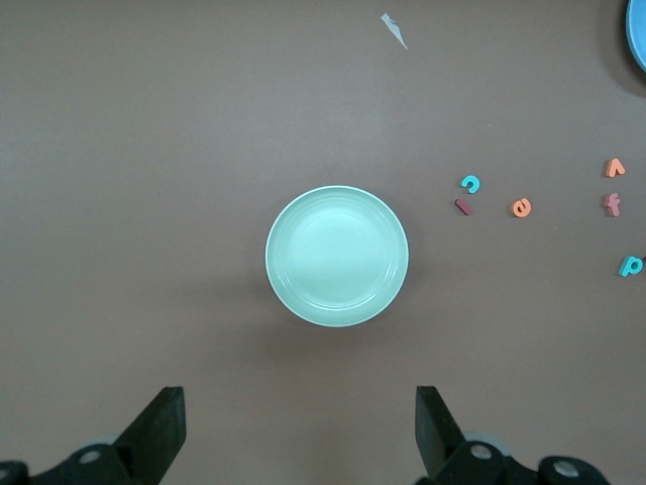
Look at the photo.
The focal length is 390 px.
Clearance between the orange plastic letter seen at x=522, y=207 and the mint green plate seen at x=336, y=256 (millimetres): 160
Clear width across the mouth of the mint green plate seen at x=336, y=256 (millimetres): 184
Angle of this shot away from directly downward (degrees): 7
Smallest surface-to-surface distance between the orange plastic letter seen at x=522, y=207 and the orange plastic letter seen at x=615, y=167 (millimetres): 115
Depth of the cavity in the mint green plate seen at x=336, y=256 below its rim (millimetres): 19
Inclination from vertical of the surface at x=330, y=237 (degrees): 89
